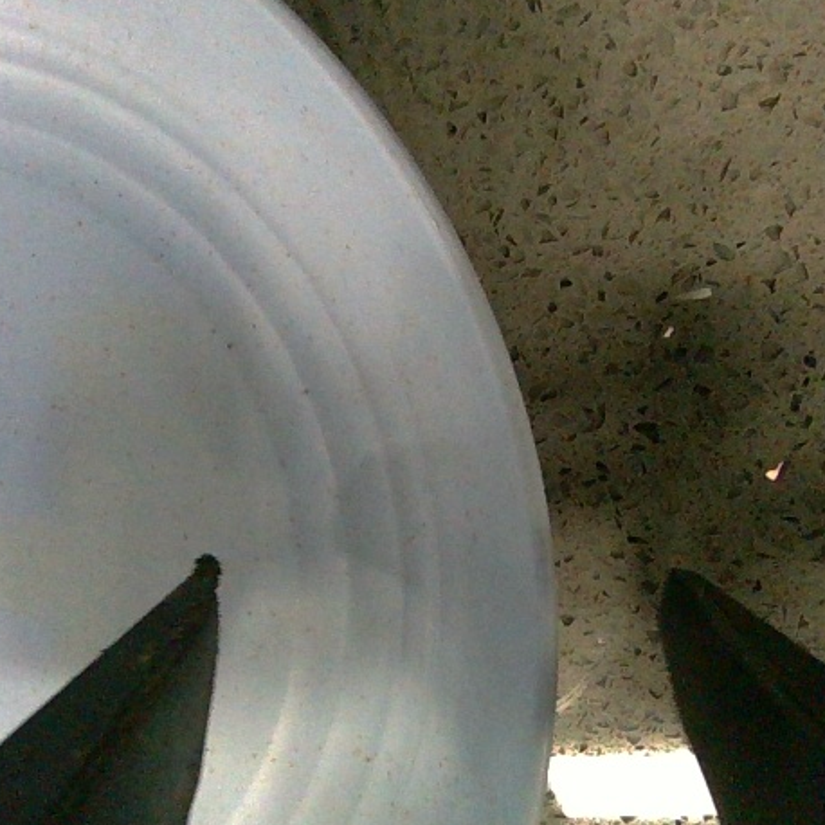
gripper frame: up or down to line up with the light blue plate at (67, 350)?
up

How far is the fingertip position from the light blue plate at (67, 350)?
approx 7.2 centimetres

